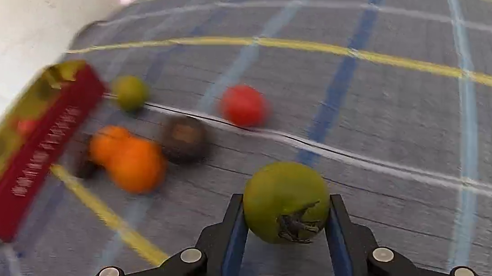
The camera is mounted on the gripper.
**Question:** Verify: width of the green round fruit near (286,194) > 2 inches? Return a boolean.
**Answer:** false

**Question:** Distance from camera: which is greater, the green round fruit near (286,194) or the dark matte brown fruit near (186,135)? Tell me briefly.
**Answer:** The farther one is the dark matte brown fruit.

